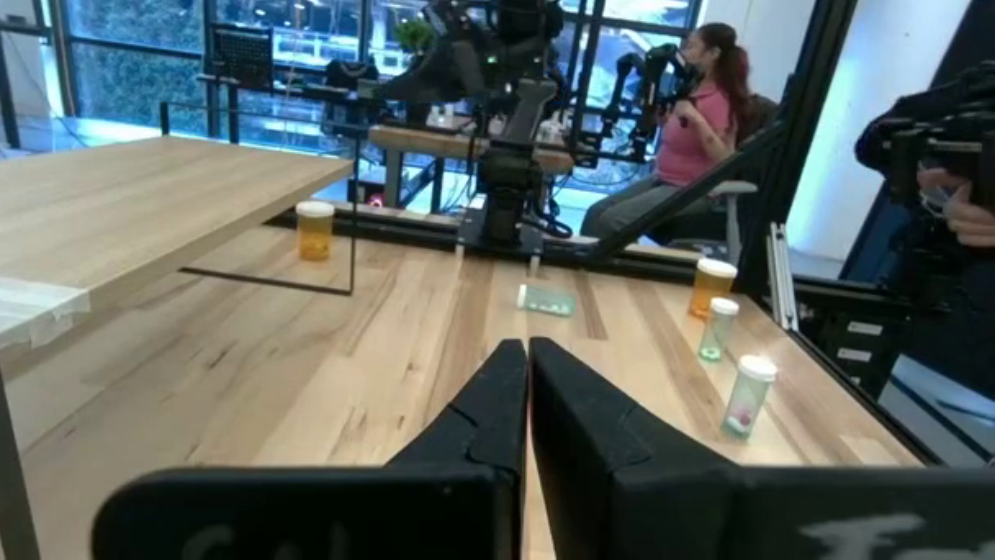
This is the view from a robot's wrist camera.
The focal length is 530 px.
**how far left-right is the white cap near x=756, y=365 relative to the hand
I need it in m. Format: JSON Use signs: + is left.**
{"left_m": -0.205}

**Guess how far the white cap near x=756, y=365 is from the lens. I need it in m. Format: JSON**
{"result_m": 0.408}

**Find the gripper-frame vertical offset from the pointing axis to the white cap near x=756, y=365. I need it in m. Format: JSON Count up as positive.**
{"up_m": -0.153}

